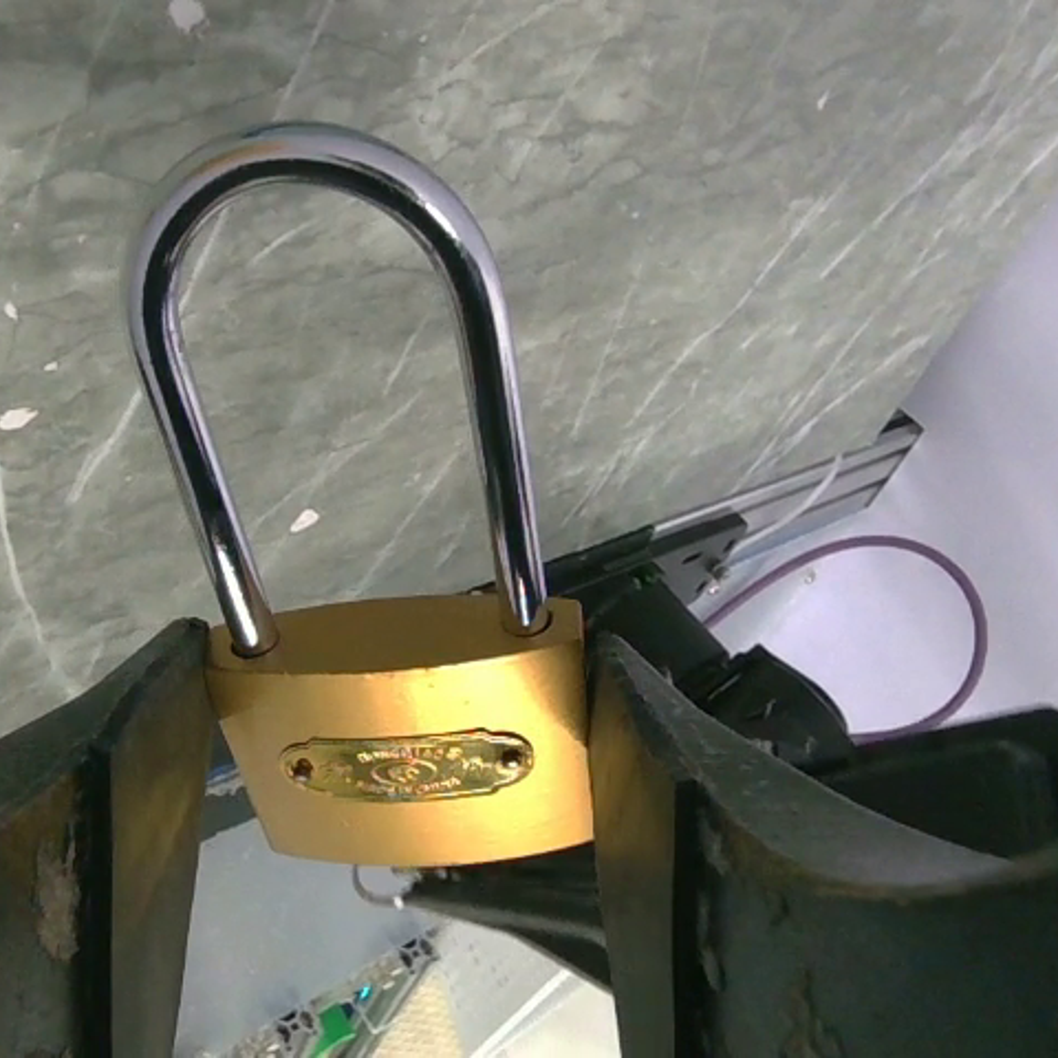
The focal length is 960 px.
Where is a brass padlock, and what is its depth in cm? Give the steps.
Pixel: (402, 704)
Endpoints: (199, 535), (528, 462)
Span in the image = √((528 − 199)² + (535 − 462)²) = 337 px
Actual span ≈ 4.6 cm
Distance from the camera = focal length × actual span / span in the image = 960 × 4.6 / 337 = 13.1 cm
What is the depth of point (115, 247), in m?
0.200
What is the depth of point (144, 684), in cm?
11.2
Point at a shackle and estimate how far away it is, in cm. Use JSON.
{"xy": [325, 155], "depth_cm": 10.0}
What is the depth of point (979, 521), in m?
0.620
